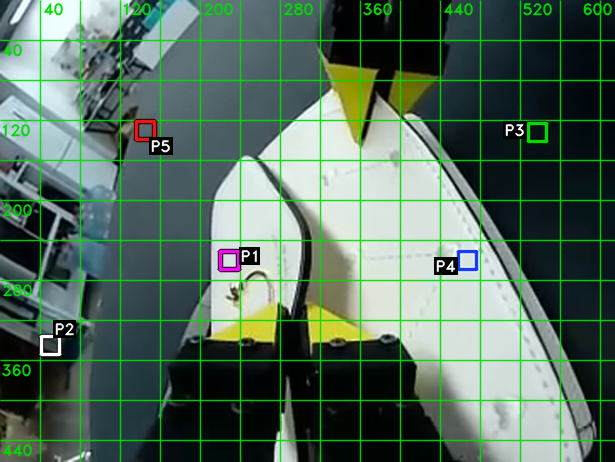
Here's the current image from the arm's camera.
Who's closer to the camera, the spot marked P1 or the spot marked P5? spot marked P1
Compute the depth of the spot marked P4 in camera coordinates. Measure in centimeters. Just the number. 10.1
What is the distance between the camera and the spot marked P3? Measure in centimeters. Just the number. 14.8
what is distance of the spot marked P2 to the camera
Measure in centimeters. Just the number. 254.4
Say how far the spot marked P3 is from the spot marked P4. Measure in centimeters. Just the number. 9.8
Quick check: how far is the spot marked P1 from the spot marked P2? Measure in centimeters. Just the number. 344.2
